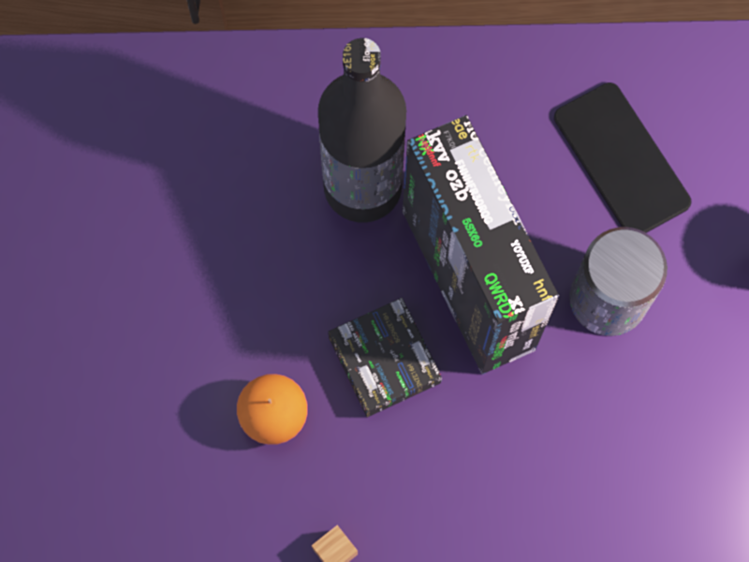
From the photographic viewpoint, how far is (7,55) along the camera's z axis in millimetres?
1571

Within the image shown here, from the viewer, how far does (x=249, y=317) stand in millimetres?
1498

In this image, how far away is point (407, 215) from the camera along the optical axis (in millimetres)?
1507

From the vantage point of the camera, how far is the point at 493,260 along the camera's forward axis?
1.314 m

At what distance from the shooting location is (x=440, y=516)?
1446mm

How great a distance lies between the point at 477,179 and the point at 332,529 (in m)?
0.340

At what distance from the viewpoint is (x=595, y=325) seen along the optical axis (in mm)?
1468

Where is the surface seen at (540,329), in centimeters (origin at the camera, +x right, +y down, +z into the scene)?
(14.7, 4.3, 140.4)

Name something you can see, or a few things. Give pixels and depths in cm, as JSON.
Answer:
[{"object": "box", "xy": [476, 244], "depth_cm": 131.8}, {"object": "cube", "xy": [334, 547], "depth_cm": 140.9}]

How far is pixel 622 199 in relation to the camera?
1.523m

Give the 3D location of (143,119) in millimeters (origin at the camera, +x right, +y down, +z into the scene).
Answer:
(-226, -158, 1553)

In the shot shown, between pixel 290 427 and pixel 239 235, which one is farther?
pixel 239 235

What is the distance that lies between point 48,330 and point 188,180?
0.644ft

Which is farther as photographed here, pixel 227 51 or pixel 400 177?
pixel 227 51

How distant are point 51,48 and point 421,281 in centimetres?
43.6

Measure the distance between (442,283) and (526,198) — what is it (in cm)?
12.8

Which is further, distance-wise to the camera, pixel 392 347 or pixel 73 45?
pixel 73 45

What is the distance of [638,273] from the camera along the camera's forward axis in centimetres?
139.6
